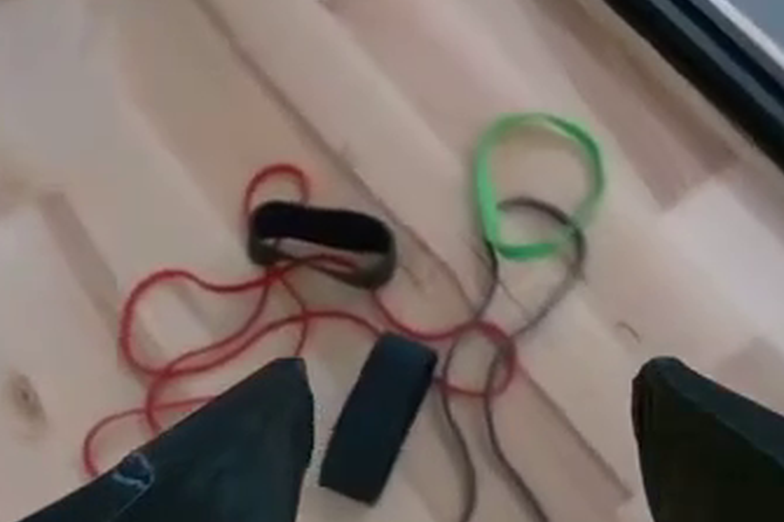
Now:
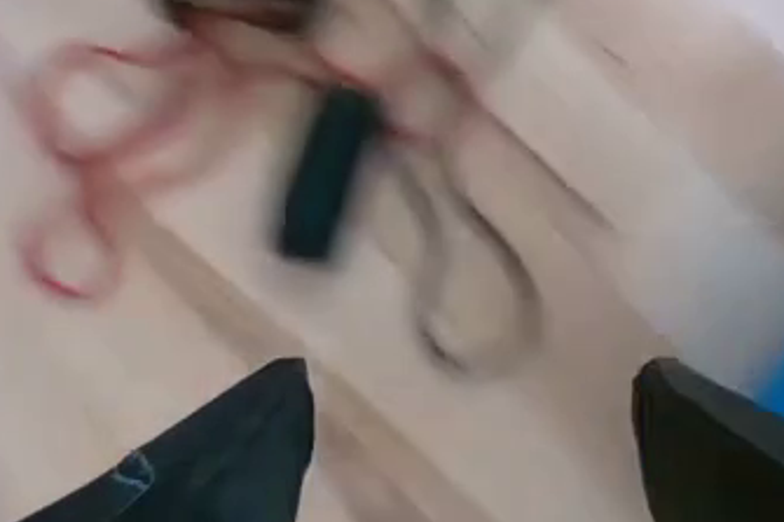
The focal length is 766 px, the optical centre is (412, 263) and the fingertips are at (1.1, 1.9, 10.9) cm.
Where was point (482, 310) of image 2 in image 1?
out of view
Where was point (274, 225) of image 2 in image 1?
[321, 453]
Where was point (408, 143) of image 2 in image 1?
[451, 394]
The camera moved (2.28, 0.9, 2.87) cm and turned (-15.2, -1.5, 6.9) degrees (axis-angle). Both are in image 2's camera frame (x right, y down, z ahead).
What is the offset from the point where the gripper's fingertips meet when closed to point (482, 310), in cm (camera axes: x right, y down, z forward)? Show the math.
Same point in image 1: out of view, so can't triangulate
Estimated depth ≈ 23.3 cm
Right of the camera = (x − centre x) × depth ÷ focal length = (482 − 412) × 23.3 ÷ 766 = 2.1 cm
Down from the camera = (y − centre y) × depth ÷ focal length = (310 − 263) × 23.3 ÷ 766 = 1.4 cm
From the fingertips = (right, down, depth) − fingertips = (2.1, 1.4, 23.3) − (1.1, 1.9, 10.9) = (1.0, -0.5, 12.4) cm
Between the fingers? no
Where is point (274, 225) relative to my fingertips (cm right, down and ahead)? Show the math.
Same point in image 1: (321, 453)
Lens distortion: small
Corrected for the turn = (321, 453) rotated by (15.2, 1.5, -6.9) degrees = (354, 254)
Shift in x = 354 − 274 = 80 px
Pixels from centre = 354 − 412 = -58 px
Depth = (focal length × move right − pixels from centre × move ahead) ÷ shift = (766 × 2.28 − (-58) × 2.87) ÷ 80 = (1746.48 − (-166.46)) ÷ 80 = 1912.94 ÷ 80 = 23.9 cm
Right of the camera = (x − centre x) × depth ÷ focal length = (274 − 412) × 23.9 ÷ 766 = -4.3 cm
Down from the camera = (y − centre y) × depth ÷ focal length = (225 − 263) × 23.9 ÷ 766 = -1.2 cm
From the fingertips = (right, down, depth) − fingertips = (-4.3, -1.2, 23.9) − (1.1, 1.9, 10.9) = (-5.4, -3.1, 13.0) cm
Between the fingers? no
